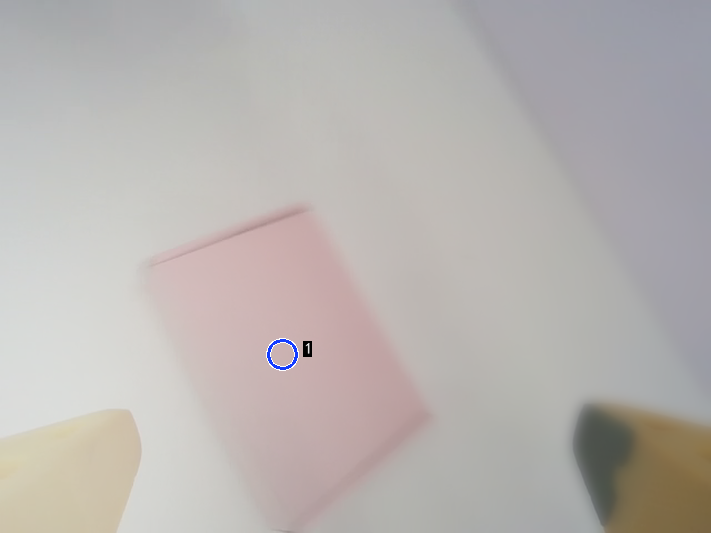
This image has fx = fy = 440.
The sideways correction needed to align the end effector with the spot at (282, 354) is 4.7cm to the left.
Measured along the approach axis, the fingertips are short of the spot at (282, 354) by 14.3cm.
